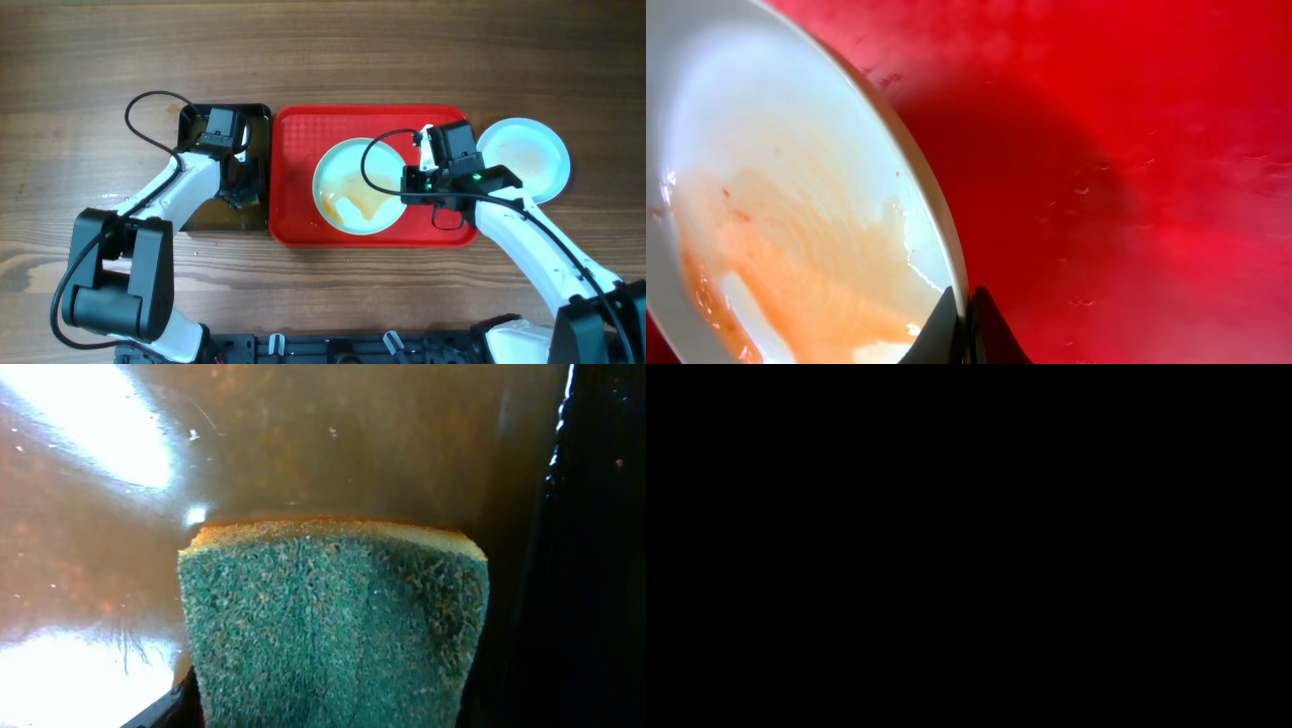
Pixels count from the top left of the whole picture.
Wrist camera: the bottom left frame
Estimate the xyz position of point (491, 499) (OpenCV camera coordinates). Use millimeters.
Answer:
(40, -11, 90)

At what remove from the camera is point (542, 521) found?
0.285 feet

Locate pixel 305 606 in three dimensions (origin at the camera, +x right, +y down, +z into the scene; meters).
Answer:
(-0.003, 0.012, 0.080)

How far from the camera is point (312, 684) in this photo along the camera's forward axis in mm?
84

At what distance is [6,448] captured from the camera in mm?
82

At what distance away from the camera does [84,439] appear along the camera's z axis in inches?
3.24

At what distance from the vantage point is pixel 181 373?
8.1cm

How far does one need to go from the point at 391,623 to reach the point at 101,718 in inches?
3.03

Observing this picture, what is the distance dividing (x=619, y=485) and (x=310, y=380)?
0.207 feet

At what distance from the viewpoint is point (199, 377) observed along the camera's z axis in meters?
0.08

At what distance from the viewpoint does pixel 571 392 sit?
81 mm

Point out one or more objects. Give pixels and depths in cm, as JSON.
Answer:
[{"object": "sponge", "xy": [334, 652], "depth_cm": 8.3}]

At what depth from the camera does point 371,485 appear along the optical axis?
0.09 m

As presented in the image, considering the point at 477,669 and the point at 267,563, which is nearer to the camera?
the point at 267,563

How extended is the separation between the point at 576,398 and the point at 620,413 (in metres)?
0.01

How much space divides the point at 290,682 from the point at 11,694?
6.9 centimetres
